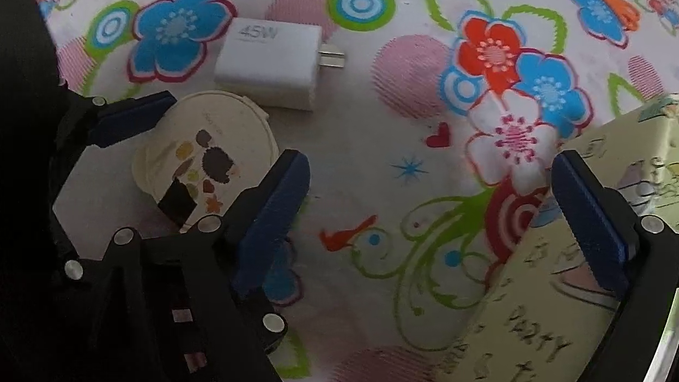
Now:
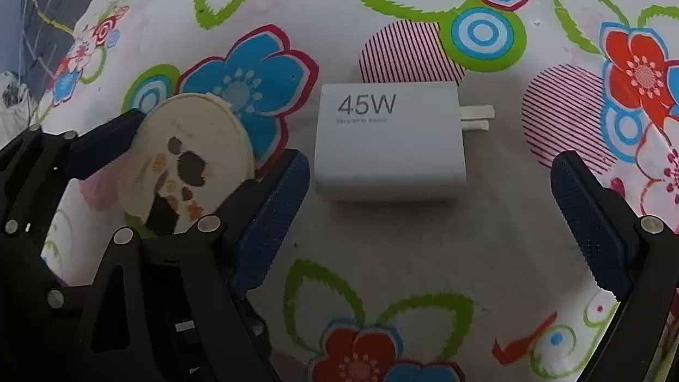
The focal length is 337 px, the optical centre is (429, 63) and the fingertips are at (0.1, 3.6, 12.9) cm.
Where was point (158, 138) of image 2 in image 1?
[116, 50]
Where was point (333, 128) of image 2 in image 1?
[233, 43]
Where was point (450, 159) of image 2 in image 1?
[303, 76]
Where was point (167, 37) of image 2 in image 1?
out of view
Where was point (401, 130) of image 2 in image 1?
[276, 51]
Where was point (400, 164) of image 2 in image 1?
[270, 71]
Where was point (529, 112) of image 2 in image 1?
[380, 62]
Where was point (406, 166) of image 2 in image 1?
[273, 72]
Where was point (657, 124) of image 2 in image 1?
[496, 92]
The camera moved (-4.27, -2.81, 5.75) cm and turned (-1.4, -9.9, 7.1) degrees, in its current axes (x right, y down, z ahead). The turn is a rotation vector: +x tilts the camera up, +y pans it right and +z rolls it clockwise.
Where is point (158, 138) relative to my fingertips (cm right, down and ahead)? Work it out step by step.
Match in image 1: (116, 50)
Lens distortion: too large to triangulate
Depth ≈ 12.1 cm
Right of the camera ≈ -13.1 cm
Down from the camera ≈ 3.6 cm
Offset = (right, down, depth) - fingertips = (-13.1, 3.6, 12.1) - (0.1, 3.6, 12.9) = (-13.2, 0.0, -0.8) cm
Between the fingers? no
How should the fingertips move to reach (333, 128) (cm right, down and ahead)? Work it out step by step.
Match in image 1: (233, 43)
Lens distortion: significant, but it mostly cancels in the depth
Corrected for the turn = (233, 43) rotated by (1.4, 9.9, -7.1) degrees = (303, 56)
Parallax in y = 56 - 128 = -72 px
Pixels from centre = 56 - 63 = -7 px
Depth = (focal length * move down - pixels from centre * move ahead) / parallax = (337 * (-2.81) - (-7) * 5.75) / (-72) = (-946.97 - (-40.25)) / (-72) = -906.72 / (-72) = 12.6 cm
Right of the camera = (x - centre x) * depth / focal length = (333 - 429) * 12.6 / 337 = -3.6 cm
Down from the camera = (y - centre y) * depth / focal length = (128 - 63) * 12.6 / 337 = 2.4 cm
Offset = (right, down, depth) - fingertips = (-3.6, 2.4, 12.6) - (0.1, 3.6, 12.9) = (-3.7, -1.2, -0.3) cm
Between the fingers? maybe
